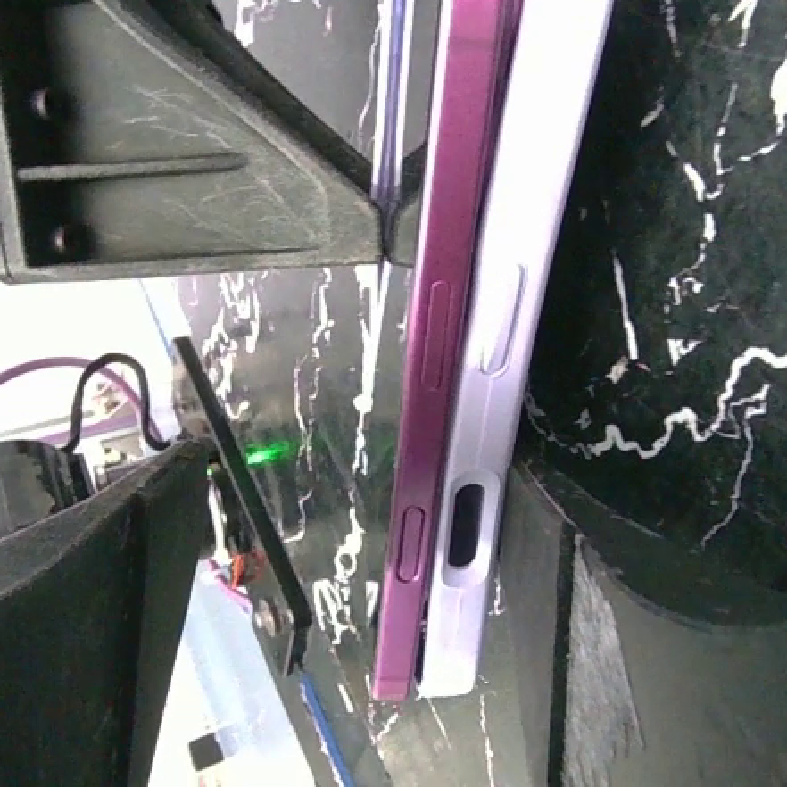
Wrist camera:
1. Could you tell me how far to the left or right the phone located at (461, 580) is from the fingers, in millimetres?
It's 21 millimetres to the right.
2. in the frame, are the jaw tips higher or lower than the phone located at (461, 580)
The jaw tips are higher in the frame.
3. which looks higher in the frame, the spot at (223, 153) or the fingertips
In the frame, the spot at (223, 153) appears higher than the fingertips.
